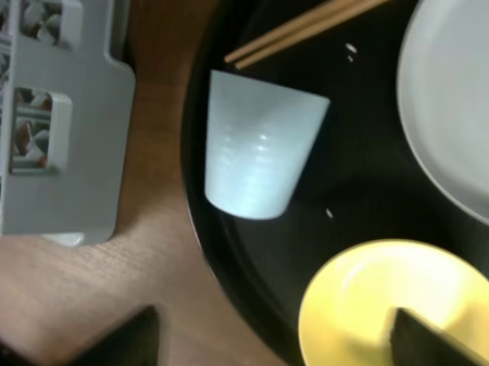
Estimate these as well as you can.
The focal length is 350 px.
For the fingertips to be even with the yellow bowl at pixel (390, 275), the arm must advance 12.1 centimeters.
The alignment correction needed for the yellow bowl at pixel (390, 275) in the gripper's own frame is 7.8 centimeters to the right and 7.6 centimeters down.
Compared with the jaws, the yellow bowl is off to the right.
